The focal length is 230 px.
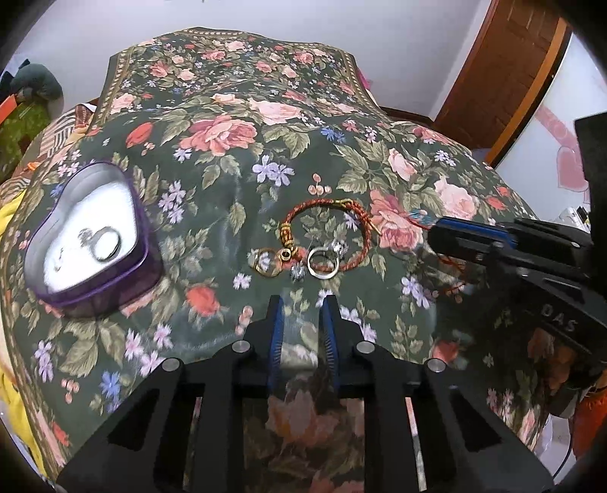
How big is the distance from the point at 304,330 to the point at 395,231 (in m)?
0.107

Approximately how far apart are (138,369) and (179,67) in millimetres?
585

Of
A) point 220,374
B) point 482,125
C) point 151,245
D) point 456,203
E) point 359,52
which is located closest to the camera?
point 220,374

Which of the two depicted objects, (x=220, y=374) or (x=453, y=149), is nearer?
(x=220, y=374)

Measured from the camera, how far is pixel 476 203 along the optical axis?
0.167 m

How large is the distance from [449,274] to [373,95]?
1.841 meters

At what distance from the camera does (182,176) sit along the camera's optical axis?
0.456ft

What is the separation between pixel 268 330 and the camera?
0.274 feet

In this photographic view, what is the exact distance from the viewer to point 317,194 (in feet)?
0.534

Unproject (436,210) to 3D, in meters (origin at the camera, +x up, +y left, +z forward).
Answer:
(0.029, -0.112, 0.174)

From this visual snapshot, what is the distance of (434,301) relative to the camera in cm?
14.2

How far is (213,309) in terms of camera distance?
113mm

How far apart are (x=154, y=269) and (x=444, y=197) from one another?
0.737 ft

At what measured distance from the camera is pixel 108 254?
89mm

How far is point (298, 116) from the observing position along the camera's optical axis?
20.0cm

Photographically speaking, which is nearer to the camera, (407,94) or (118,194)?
(118,194)

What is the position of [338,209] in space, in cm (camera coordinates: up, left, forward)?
(2.5, -2.4, 16.7)

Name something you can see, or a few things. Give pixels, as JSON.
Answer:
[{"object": "braided red-gold bracelet", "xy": [326, 231]}, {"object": "wooden door", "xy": [505, 72]}, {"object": "purple heart-shaped tin", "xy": [91, 235]}, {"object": "silver ring", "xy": [323, 262]}, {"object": "gold ring", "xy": [266, 262]}]
